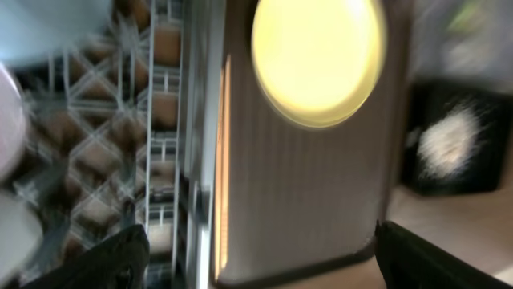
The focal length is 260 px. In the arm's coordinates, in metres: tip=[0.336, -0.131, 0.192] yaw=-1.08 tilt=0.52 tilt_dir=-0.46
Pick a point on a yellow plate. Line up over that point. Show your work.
Yellow plate: at (317, 38)
Going straight down, the gripper lands at: (187, 160)
Gap right in the picture ≈ 0.172 m
Gap up in the picture ≈ 0.126 m
Picture right, in the arm's axes = (cos(yaw), sin(yaw)) = (cos(-1.08), sin(-1.08)) = (0.471, -0.882)
Picture up, in the arm's axes = (-sin(yaw), cos(yaw)) = (0.882, 0.471)
Move = gap right * picture right + gap up * picture up = 0.172 * (0.471, -0.882) + 0.126 * (0.882, 0.471) = (0.192, -0.092) m
New position = tip + move = (0.336, -0.131) + (0.192, -0.092) = (0.528, -0.223) m
Length of the move = sqrt(0.192^2 + (-0.092)^2) = 0.213 m
Lined up before moving (within 0.02 m)? 0.213 >= 0.02, so no
